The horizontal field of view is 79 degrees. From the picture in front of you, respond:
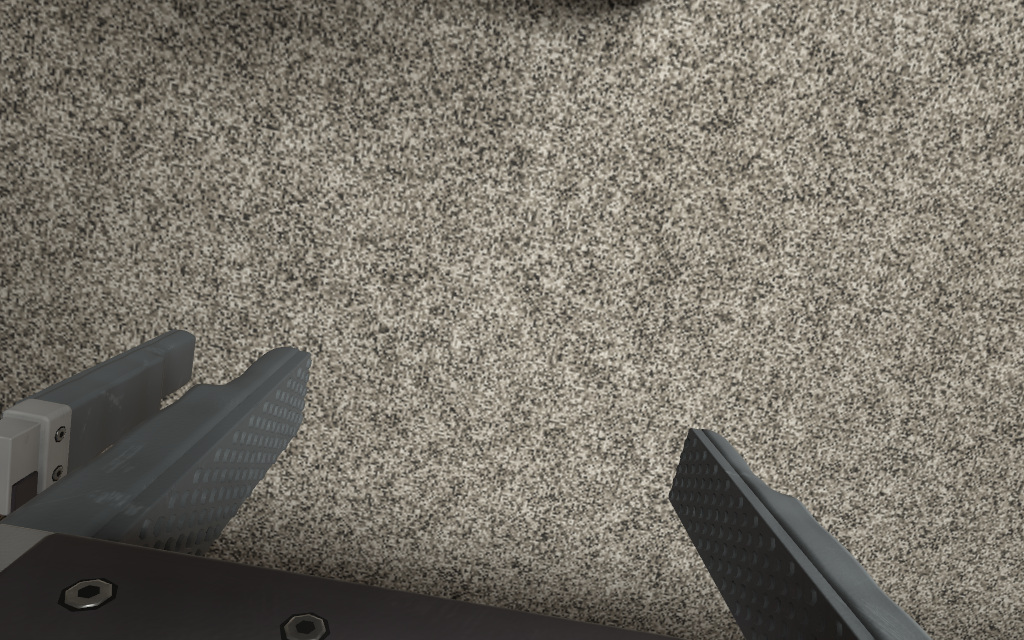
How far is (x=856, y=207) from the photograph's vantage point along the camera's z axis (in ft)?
3.076

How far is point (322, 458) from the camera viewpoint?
997 millimetres

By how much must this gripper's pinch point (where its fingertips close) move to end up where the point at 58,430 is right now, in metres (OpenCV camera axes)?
(-0.131, 0.002, 0.004)

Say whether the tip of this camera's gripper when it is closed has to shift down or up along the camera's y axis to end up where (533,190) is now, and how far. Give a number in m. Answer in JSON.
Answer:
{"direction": "up", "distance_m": 0.221}

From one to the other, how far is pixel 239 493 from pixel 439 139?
0.819 meters

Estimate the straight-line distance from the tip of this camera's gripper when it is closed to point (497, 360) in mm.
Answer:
789

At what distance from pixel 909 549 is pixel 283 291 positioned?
1120 millimetres

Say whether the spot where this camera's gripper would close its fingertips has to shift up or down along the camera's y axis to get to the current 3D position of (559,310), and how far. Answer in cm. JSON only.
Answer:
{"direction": "up", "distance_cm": 4.6}

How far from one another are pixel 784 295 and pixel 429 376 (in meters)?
0.563

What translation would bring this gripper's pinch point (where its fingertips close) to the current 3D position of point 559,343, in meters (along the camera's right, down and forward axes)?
(0.078, 0.005, 0.785)

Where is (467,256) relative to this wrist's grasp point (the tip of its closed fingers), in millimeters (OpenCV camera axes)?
(-62, -126, 751)

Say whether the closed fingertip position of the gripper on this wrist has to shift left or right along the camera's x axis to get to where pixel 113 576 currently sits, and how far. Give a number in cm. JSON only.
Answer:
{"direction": "left", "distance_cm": 3.6}

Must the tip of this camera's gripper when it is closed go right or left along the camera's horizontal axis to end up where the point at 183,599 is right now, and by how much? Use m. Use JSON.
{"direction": "left", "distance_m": 0.028}

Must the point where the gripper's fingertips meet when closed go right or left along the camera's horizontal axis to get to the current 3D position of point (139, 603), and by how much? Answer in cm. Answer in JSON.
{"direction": "left", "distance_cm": 3.1}

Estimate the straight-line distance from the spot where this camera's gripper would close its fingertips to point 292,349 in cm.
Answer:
6.2

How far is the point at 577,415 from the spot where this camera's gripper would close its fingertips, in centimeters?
82.9

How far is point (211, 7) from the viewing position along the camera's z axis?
848mm

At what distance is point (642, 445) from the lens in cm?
101.1

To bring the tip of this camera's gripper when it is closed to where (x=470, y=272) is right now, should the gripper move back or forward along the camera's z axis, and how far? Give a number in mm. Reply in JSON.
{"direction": "forward", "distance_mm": 756}

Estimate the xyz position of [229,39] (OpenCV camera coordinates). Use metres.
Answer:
(-0.387, -0.385, 0.857)
